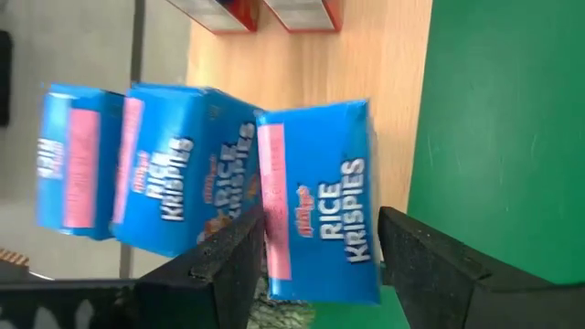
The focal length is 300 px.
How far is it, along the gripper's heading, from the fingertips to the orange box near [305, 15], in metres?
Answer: about 0.121 m
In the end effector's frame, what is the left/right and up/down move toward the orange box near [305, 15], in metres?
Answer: 0.004 m to the left; 0.084 m up
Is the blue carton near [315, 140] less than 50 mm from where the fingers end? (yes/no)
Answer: yes
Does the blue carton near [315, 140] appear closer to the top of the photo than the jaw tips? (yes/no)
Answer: yes
